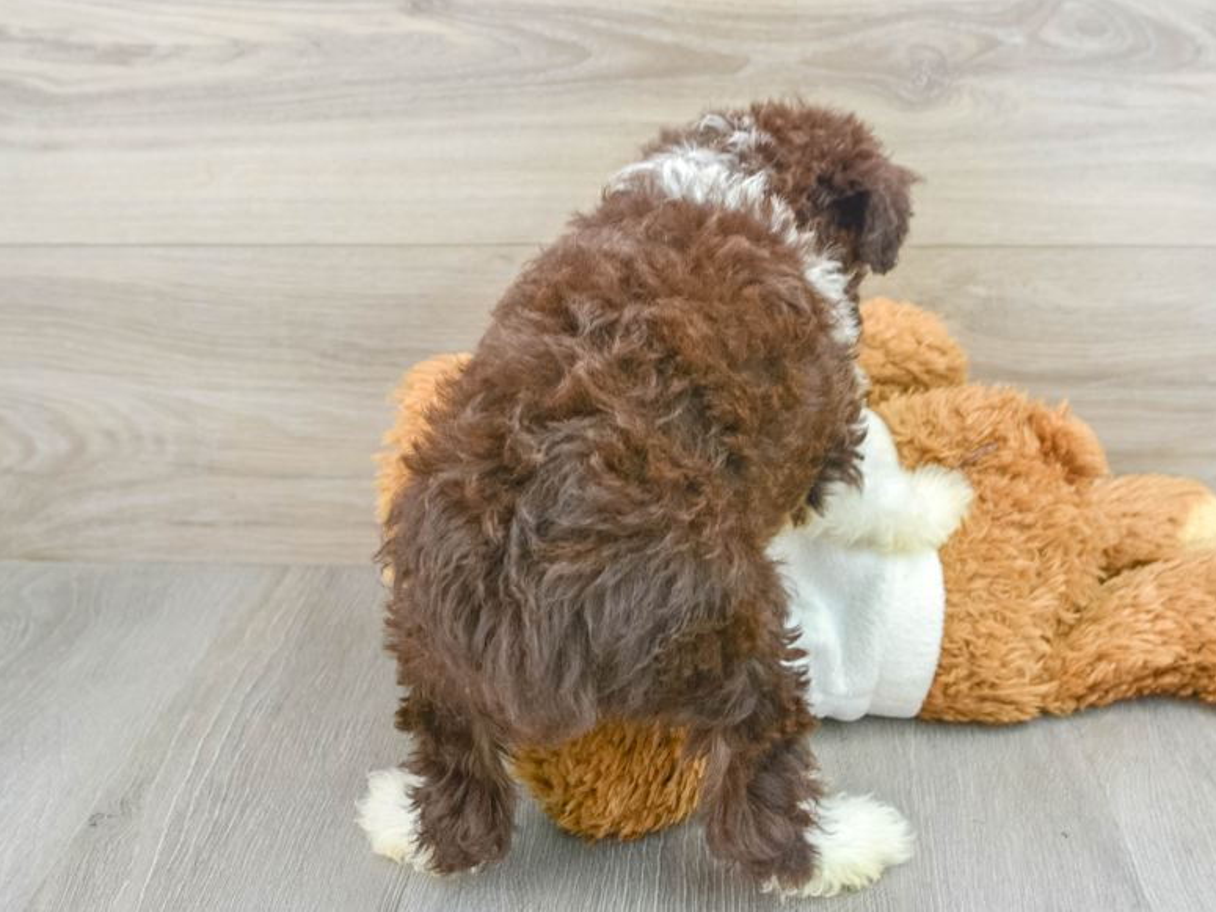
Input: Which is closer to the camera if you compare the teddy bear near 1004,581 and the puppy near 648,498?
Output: The puppy.
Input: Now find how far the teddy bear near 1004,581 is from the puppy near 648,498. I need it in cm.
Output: About 22.9 cm.
